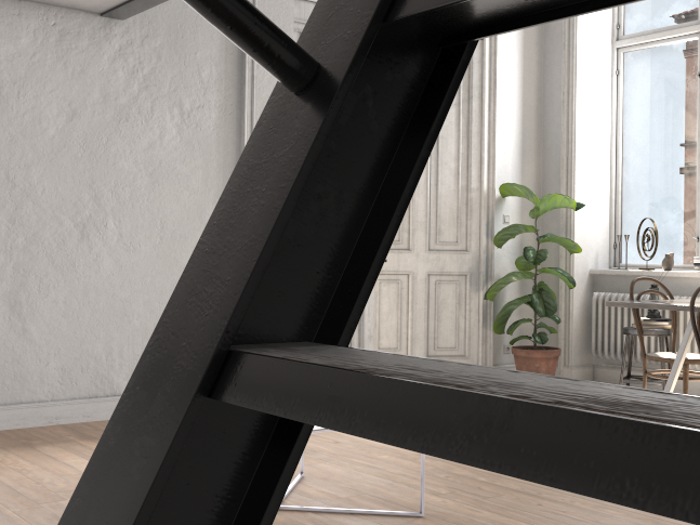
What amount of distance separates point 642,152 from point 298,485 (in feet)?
16.4

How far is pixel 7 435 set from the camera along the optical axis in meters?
5.32

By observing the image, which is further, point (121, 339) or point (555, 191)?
point (555, 191)

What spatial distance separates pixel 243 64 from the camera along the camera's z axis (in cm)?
639

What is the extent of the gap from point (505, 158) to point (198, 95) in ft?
9.43

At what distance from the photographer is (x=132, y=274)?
19.6 feet

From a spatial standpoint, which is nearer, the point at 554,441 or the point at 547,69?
the point at 554,441

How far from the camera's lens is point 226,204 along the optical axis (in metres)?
0.58

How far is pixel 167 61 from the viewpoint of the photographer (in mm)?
6084

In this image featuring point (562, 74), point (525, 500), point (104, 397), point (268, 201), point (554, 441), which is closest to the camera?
point (554, 441)

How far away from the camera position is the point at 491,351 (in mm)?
7823

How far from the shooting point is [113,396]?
19.3 ft

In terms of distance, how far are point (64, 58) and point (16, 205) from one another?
3.01 ft

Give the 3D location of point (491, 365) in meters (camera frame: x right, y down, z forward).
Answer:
(1.16, 0.84, 7.82)

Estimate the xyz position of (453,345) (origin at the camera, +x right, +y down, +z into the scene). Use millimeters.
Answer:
(842, 674, 7781)

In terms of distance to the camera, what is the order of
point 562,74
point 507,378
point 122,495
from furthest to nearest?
point 562,74
point 122,495
point 507,378

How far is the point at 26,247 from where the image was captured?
5.57 metres

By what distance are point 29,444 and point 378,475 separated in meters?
1.92

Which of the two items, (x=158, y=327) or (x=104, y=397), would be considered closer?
(x=158, y=327)

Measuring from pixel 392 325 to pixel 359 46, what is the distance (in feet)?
23.4

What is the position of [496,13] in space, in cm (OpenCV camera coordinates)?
(9, -15, 57)

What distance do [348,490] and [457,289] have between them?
3772 millimetres

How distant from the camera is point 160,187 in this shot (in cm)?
607
